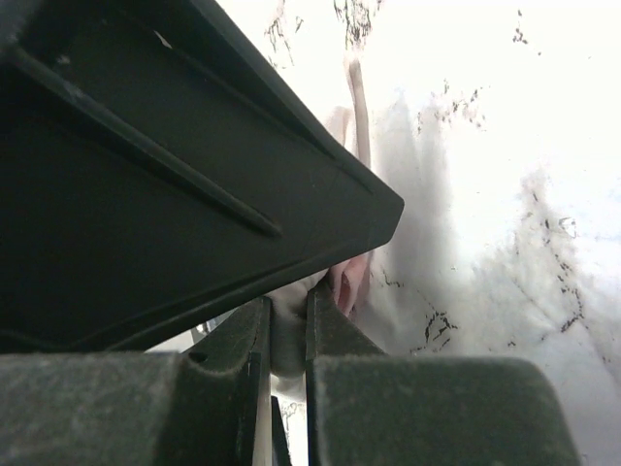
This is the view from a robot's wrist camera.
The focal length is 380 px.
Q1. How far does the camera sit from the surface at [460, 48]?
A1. I'd say 8.6 centimeters.

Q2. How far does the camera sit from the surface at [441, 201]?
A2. I'd say 9.9 centimeters.

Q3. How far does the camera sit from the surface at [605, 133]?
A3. I'd say 6.7 centimeters.

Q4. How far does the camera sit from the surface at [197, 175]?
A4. I'd say 6.5 centimeters.

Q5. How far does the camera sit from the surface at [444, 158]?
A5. I'd say 9.5 centimeters.

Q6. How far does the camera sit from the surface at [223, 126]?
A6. I'd say 7.1 centimeters.

